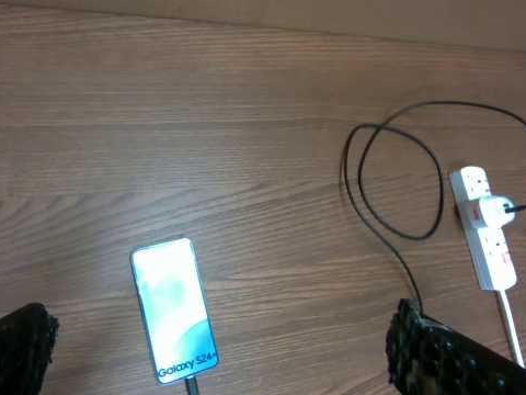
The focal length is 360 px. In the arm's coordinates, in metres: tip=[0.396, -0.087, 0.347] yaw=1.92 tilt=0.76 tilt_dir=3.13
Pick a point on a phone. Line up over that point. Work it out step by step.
Phone: at (164, 267)
Spot straight below the gripper: (128, 295)
Offset right in the picture: about 0.041 m
Offset up in the picture: about 0.033 m
Picture right, in the arm's axes = (cos(yaw), sin(yaw)) = (cos(1.92), sin(1.92)) = (-0.342, 0.940)
Picture up, in the arm's axes = (-sin(yaw), cos(yaw)) = (-0.940, -0.342)
Move = offset right * picture right + offset up * picture up = 0.041 * (-0.342, 0.940) + 0.033 * (-0.940, -0.342) = (-0.045, 0.027) m
Goal = tip + move = (0.396, -0.087) + (-0.045, 0.027) = (0.351, -0.060) m
Length of the move = sqrt((-0.045)^2 + 0.027^2) = 0.052 m
Lined up already (within 0.02 m)? 0.052 >= 0.02, so no
